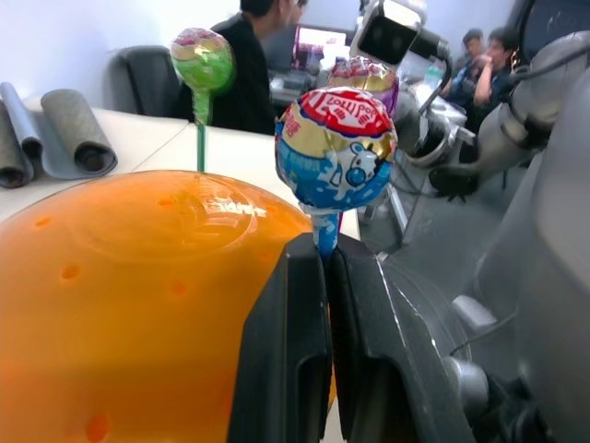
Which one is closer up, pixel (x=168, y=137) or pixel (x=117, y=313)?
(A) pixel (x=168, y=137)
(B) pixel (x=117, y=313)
B
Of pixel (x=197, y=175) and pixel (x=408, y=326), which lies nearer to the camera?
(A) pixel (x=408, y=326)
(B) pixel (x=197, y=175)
A
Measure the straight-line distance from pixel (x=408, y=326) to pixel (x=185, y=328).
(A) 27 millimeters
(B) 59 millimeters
B
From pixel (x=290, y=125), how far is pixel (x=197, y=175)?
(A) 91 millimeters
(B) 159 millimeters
A
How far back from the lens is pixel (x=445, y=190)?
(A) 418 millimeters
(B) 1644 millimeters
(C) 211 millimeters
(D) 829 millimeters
A
